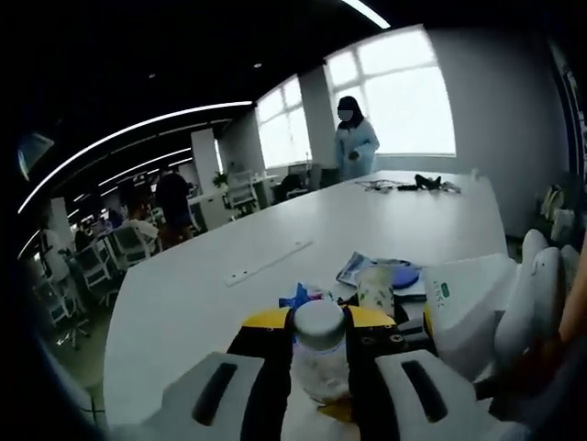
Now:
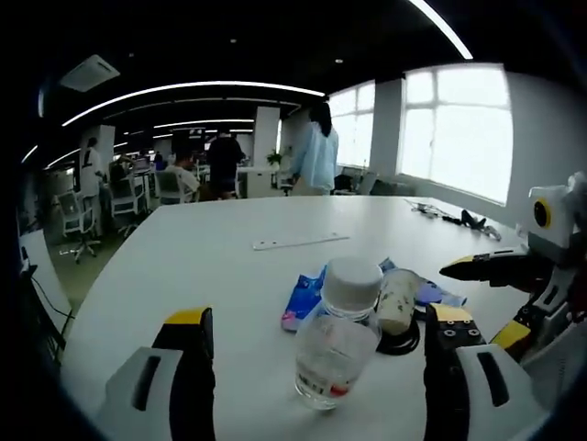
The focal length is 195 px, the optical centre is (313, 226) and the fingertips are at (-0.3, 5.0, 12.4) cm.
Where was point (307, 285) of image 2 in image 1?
[289, 305]
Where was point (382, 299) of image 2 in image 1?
[361, 299]
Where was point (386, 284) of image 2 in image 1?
[360, 283]
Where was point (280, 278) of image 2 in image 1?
[262, 307]
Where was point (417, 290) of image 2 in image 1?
[392, 277]
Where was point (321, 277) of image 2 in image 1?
[298, 295]
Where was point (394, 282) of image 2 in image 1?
[367, 280]
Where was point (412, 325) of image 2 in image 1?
[397, 312]
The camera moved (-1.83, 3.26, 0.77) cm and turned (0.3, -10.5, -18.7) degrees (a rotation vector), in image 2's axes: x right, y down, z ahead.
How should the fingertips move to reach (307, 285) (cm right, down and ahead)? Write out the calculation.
In image 1: (289, 305)
Lens distortion: too large to triangulate
Depth by eye ≈ 34.0 cm
Right of the camera ≈ -1.0 cm
Down from the camera ≈ 10.5 cm
Offset = (right, down, depth) − fingertips = (-1.0, 10.5, 34.0) − (-0.3, 5.0, 12.4) = (-0.7, 5.5, 21.6) cm
Between the fingers? no
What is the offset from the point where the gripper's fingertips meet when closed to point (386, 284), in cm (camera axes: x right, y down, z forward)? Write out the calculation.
In image 1: (360, 283)
Lens distortion: small
Corrected for the turn = (360, 283) rotated by (-0.3, 10.5, 18.7) degrees = (377, 306)
Parallax in y = 306 − 284 = 22 px
Pixels from centre = 306 − 226 = 80 px
Depth = (focal length × move down − pixels from centre × move ahead) ÷ parallax = (195 × 3.26 − 80 × 0.77) ÷ 22 = (635.7 − 61.6) ÷ 22 = 574.1 ÷ 22 = 26.1 cm
Right of the camera ≈ 10.7 cm
Down from the camera ≈ 8.3 cm
Offset = (right, down, depth) − fingertips = (10.7, 8.3, 26.1) − (-0.3, 5.0, 12.4) = (11.0, 3.3, 13.7) cm
Between the fingers? no
